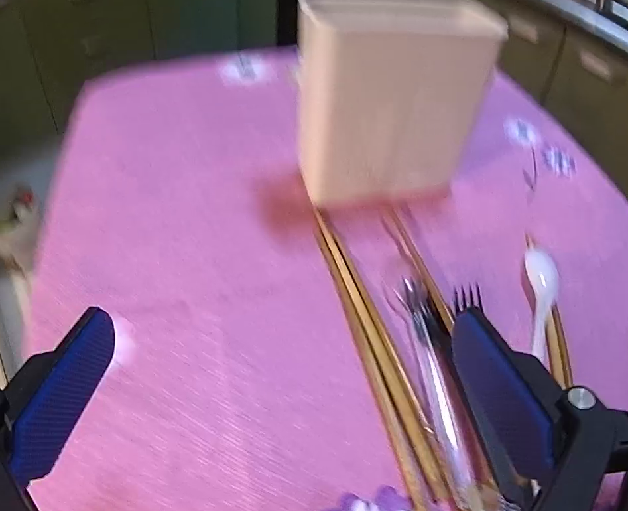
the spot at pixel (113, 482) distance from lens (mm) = 187
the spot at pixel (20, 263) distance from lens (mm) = 992
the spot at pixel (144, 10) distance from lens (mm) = 1219
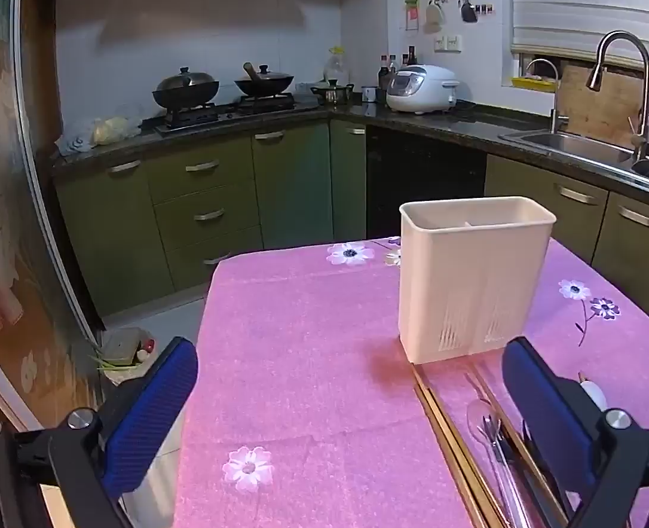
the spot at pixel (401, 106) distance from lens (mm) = 1403
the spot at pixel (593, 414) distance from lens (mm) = 61
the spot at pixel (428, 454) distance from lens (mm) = 272
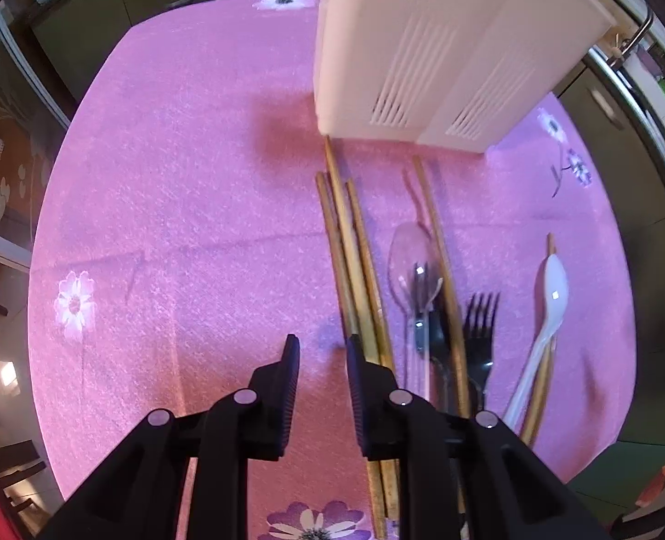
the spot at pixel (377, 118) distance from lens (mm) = 149
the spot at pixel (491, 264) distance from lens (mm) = 163
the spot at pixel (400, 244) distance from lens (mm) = 156
